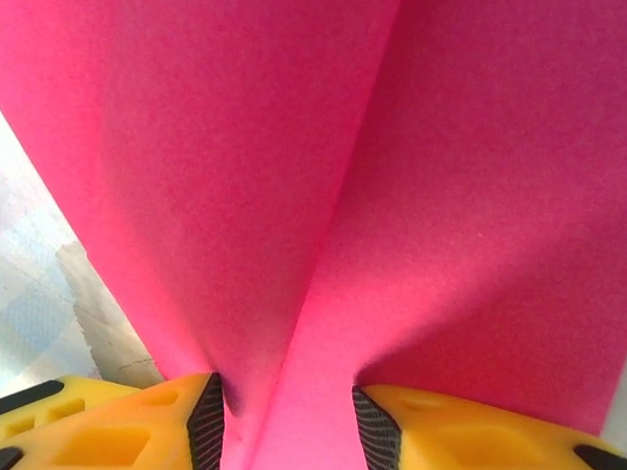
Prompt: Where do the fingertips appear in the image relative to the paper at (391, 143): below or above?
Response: In the image, the fingertips are below the paper at (391, 143).

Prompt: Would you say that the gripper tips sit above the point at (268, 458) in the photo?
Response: Yes.

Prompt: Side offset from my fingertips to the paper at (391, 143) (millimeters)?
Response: Something like 10 mm to the right.

